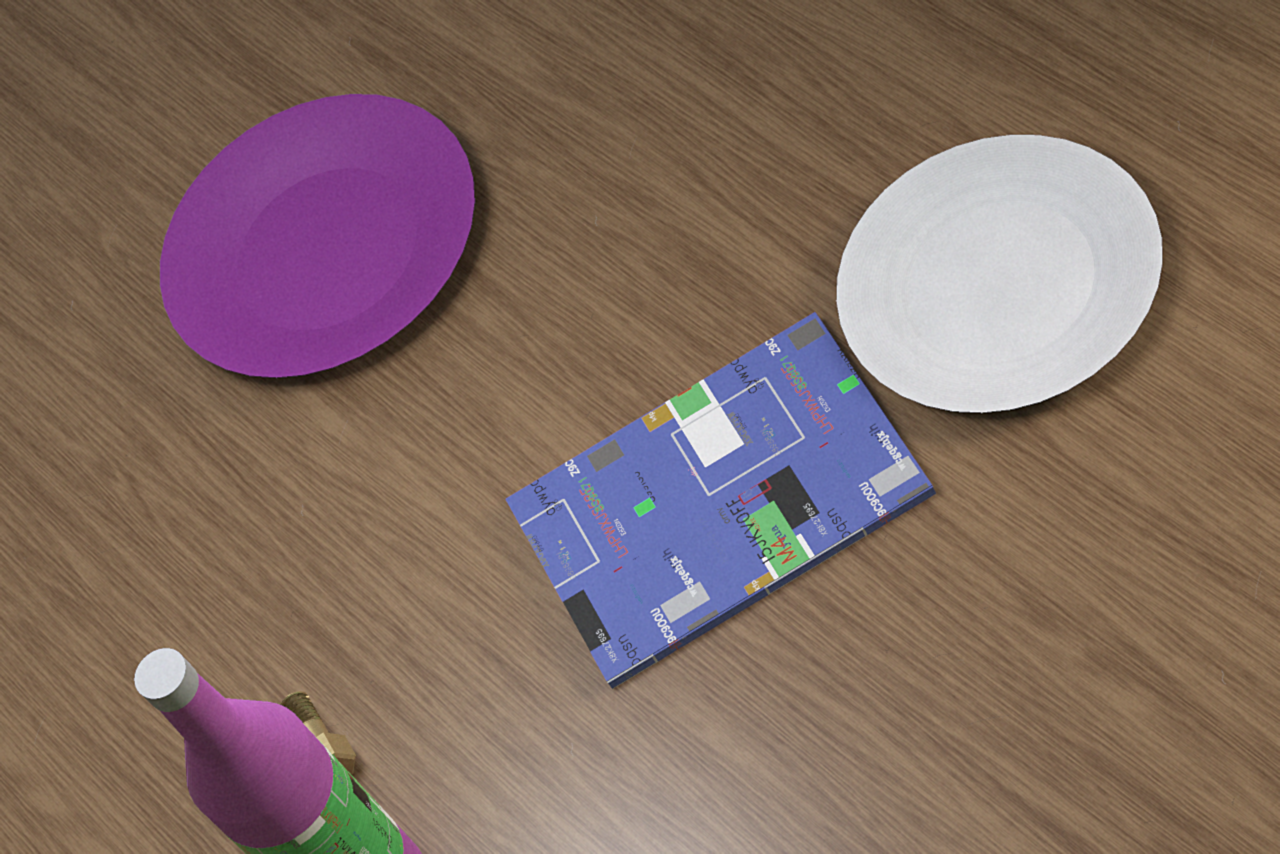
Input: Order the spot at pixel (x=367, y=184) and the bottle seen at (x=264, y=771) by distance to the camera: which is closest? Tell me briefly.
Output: I'd say the bottle seen at (x=264, y=771).
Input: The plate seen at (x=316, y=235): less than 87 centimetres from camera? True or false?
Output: false
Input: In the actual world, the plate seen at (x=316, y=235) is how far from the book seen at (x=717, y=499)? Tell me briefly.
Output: Around 41 centimetres, point to point.
